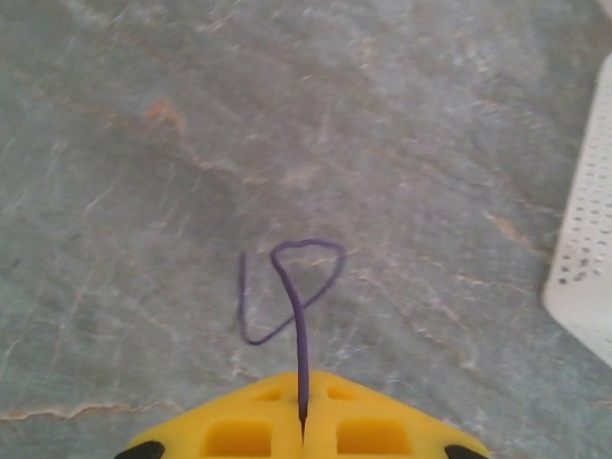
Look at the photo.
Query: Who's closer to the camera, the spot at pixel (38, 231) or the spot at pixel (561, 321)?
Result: The spot at pixel (38, 231).
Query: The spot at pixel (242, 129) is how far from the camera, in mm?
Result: 232 millimeters.
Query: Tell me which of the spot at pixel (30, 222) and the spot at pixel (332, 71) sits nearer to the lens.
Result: The spot at pixel (30, 222).
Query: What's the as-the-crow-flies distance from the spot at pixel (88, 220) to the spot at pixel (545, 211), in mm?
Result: 315 millimeters.
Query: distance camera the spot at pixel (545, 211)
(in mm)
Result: 343 millimeters.
